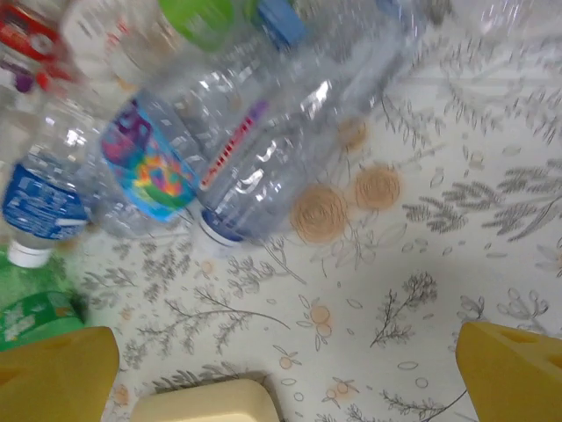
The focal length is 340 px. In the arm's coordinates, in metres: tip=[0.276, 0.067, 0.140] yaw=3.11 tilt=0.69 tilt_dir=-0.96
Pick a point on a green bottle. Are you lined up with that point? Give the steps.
Green bottle: at (38, 312)
Spot straight below the gripper: (378, 286)
Offset right in the image ≈ -0.261 m
Offset up in the image ≈ -0.025 m
Image right, in the arm's axes = (cos(yaw), sin(yaw)) = (cos(3.11), sin(3.11)) = (-1.000, 0.032)
Image up, in the arm's axes = (-sin(yaw), cos(yaw)) = (-0.032, -1.000)
Move = offset right * image right + offset up * image up = -0.261 * (-1.000, 0.032) + (-0.025) * (-0.032, -1.000) = (0.262, 0.017) m
Target = tip + move = (0.276, 0.067) + (0.262, 0.017) = (0.538, 0.084) m
Distance to move = sqrt(0.262^2 + 0.017^2) = 0.263 m
Lined up (within 0.02 m)? 0.263 >= 0.02, so no
